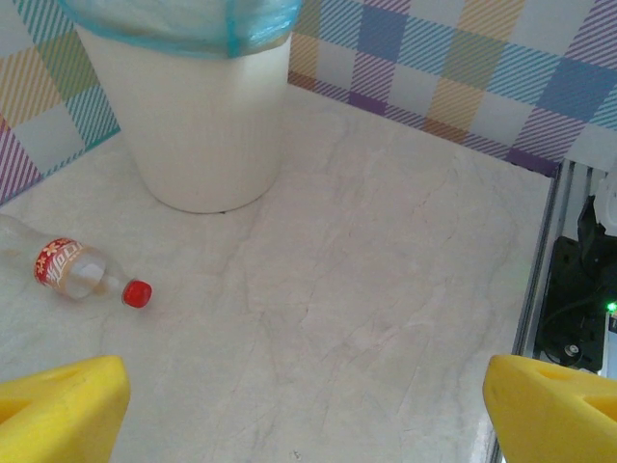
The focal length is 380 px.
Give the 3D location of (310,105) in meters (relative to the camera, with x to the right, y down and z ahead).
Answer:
(0.016, -0.256, 0.762)

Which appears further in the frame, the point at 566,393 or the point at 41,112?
the point at 41,112

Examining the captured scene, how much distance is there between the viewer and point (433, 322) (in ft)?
1.530

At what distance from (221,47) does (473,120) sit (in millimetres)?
556

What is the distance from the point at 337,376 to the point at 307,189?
29.6 cm

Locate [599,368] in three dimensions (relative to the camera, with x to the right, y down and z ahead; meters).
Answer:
(0.338, 0.156, 0.428)

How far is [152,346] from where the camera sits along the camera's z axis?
429 millimetres

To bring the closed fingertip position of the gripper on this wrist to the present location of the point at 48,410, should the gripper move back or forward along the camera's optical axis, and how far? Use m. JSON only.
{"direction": "back", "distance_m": 0.027}

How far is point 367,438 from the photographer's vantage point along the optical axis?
38.0 cm

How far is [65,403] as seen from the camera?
0.230 feet

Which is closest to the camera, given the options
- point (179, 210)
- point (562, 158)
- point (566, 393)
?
point (566, 393)

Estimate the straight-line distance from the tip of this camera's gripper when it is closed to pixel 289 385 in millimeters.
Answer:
343

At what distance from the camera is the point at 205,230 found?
21.37 inches

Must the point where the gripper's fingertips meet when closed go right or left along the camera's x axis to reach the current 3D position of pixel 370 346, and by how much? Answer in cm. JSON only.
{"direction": "right", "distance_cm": 7.8}

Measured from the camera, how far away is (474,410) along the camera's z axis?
40.2cm

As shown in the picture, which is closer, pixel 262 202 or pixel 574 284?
pixel 574 284

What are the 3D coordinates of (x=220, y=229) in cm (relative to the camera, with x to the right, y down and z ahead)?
(-11.9, -0.5, 54.5)

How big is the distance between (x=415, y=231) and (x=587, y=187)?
13.42 inches

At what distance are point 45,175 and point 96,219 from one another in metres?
0.165

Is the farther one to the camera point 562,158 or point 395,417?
point 562,158

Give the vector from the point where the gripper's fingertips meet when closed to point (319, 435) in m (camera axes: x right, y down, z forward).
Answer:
(0.016, 0.169, 0.286)

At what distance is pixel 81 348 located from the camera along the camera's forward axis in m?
0.424

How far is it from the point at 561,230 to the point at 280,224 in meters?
0.430

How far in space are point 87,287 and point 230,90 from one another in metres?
0.285

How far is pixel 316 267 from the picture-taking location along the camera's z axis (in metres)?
0.510

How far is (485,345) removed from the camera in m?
0.450

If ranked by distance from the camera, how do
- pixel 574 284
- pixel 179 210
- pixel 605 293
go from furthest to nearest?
pixel 179 210 > pixel 574 284 > pixel 605 293
